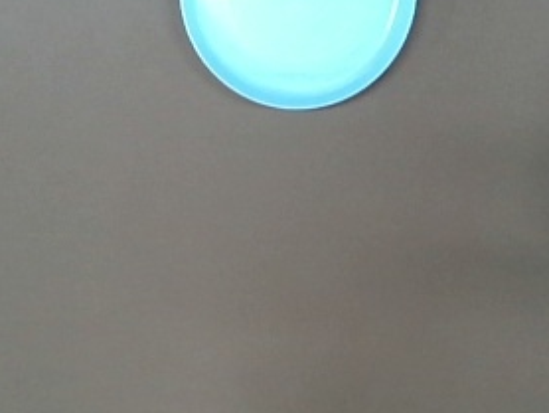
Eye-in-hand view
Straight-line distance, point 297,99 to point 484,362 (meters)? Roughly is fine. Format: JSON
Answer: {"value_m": 0.28}
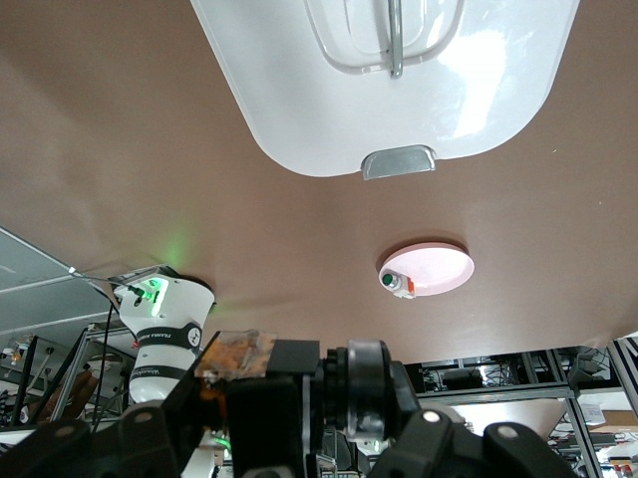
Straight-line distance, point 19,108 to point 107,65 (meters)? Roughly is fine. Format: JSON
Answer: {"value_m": 0.15}
